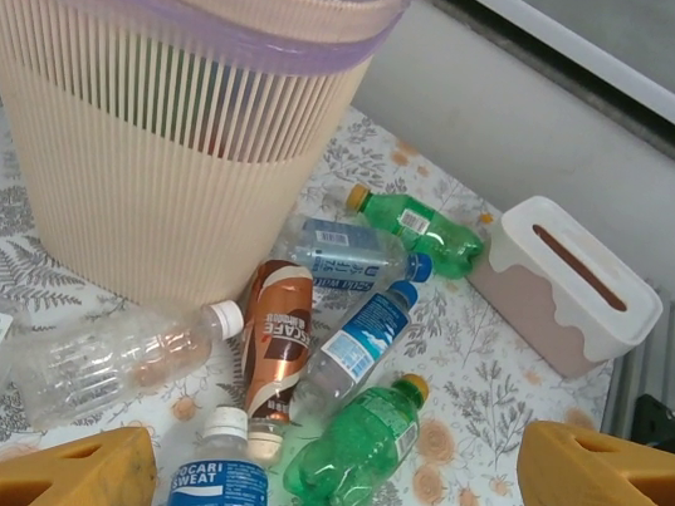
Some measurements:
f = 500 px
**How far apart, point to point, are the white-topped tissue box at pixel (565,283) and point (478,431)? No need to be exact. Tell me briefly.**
approx 18 cm

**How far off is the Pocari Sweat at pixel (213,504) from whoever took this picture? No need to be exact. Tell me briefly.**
Looks like 29 cm.

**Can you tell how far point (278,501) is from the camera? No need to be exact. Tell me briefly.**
About 36 cm from the camera.

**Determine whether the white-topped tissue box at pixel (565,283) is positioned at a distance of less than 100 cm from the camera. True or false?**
True.

